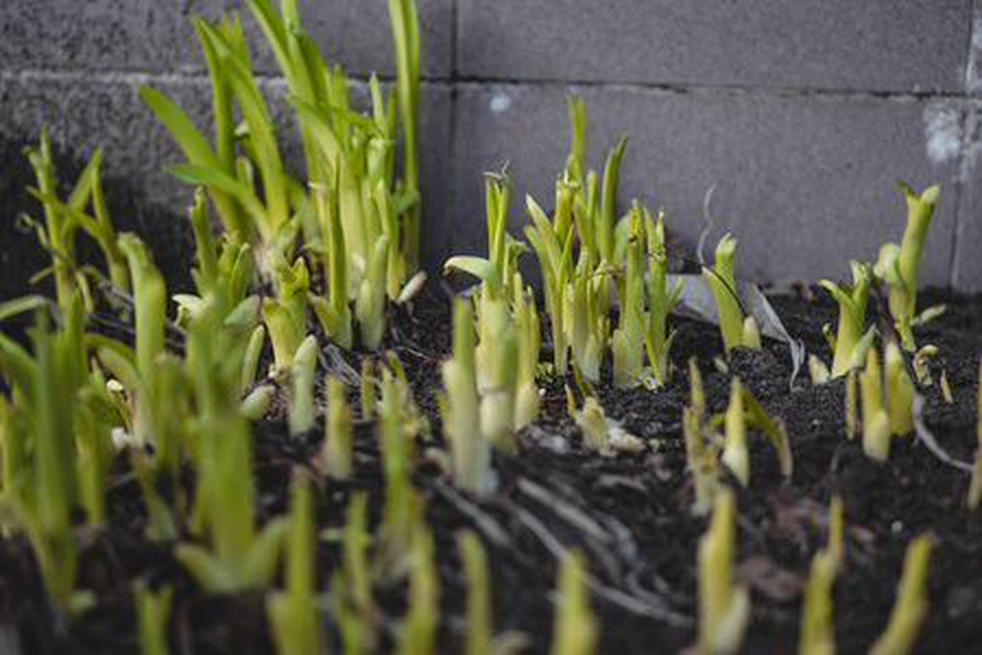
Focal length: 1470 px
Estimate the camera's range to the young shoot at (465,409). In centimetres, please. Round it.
68 centimetres.

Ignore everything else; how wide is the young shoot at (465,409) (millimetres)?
17 millimetres.

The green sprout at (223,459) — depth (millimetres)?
591 millimetres.

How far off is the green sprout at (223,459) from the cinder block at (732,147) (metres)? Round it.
0.80 metres.

